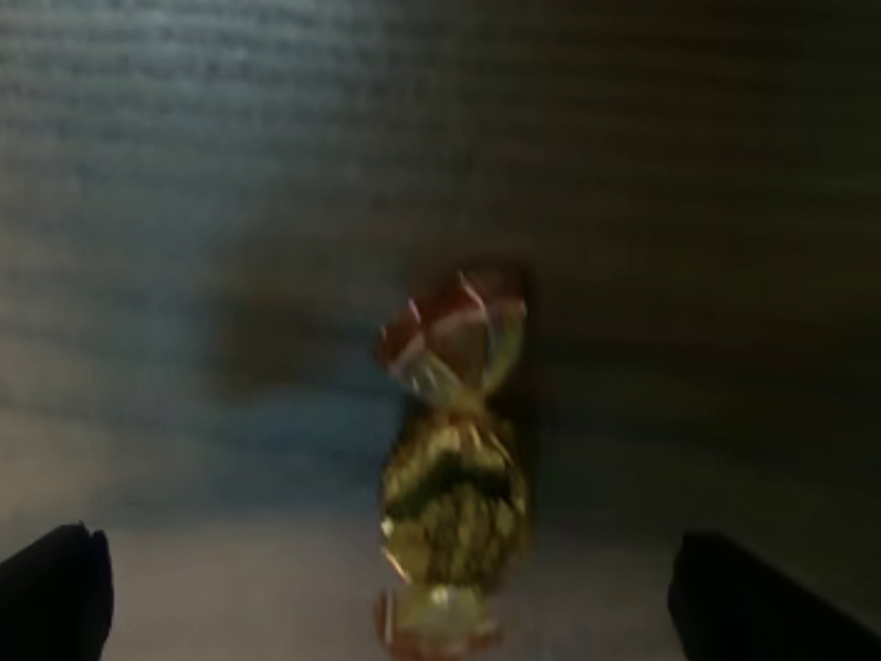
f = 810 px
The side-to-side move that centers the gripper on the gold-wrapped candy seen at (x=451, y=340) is 0.6 centimeters right.
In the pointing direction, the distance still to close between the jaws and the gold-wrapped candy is 1.6 centimeters.
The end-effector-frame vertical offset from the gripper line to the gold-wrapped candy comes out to 1.8 centimeters up.
